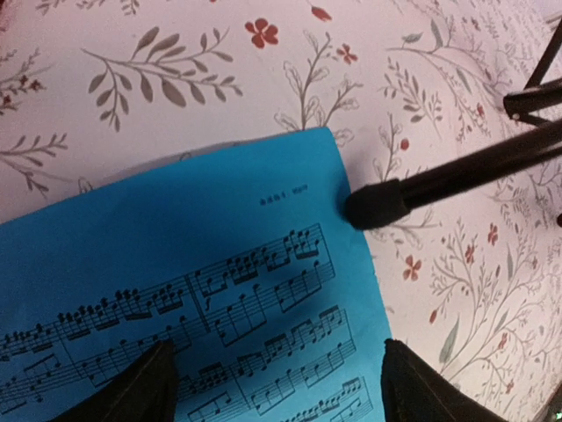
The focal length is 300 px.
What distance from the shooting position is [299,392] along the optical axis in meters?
0.11

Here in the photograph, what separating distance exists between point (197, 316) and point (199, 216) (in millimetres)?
36

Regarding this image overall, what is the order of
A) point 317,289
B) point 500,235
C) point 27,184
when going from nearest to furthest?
point 27,184, point 317,289, point 500,235

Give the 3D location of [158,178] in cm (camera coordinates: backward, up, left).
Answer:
(-9.9, 1.0, 4.2)

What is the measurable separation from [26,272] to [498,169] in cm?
17.1

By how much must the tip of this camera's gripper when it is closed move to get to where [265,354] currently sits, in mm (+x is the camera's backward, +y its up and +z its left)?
(-15, -7, 5)

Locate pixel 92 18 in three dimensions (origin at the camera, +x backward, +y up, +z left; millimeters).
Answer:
(-92, 79, 78)

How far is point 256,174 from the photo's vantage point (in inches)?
4.44

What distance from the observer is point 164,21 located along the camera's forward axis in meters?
0.10

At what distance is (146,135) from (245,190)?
4.2 centimetres

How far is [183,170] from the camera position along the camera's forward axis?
0.10 m

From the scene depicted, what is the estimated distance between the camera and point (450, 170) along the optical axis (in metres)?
0.10

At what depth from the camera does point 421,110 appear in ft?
0.51

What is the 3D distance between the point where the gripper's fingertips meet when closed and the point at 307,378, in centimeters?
3.3

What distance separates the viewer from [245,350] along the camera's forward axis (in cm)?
10.6

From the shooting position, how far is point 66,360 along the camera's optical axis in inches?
3.13

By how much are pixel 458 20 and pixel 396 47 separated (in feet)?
0.38

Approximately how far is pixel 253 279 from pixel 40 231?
8.0 cm

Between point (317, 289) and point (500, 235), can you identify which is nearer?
point (317, 289)

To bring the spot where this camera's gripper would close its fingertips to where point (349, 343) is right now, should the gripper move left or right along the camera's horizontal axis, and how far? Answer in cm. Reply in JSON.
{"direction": "right", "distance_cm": 3.2}

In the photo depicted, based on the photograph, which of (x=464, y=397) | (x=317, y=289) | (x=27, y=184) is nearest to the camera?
(x=464, y=397)

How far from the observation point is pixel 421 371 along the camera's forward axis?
0.07 metres

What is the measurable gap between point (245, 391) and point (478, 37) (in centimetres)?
32.2

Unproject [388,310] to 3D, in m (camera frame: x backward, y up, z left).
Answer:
(-0.134, -0.051, -0.054)

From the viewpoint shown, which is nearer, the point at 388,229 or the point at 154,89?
the point at 154,89

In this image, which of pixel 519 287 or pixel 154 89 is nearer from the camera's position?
pixel 154 89

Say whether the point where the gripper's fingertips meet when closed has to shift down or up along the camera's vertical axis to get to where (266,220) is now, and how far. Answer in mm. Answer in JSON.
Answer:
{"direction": "up", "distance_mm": 47}
